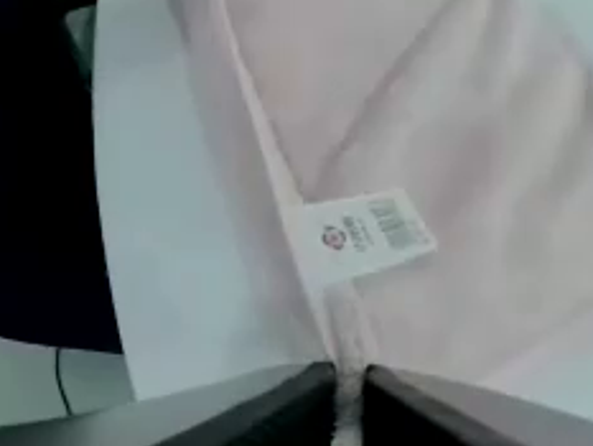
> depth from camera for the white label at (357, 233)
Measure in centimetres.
It's 17.8 centimetres away.
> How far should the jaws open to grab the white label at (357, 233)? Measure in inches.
I'd say 1.4 inches.
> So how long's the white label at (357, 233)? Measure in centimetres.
It measures roughly 6.0 centimetres.
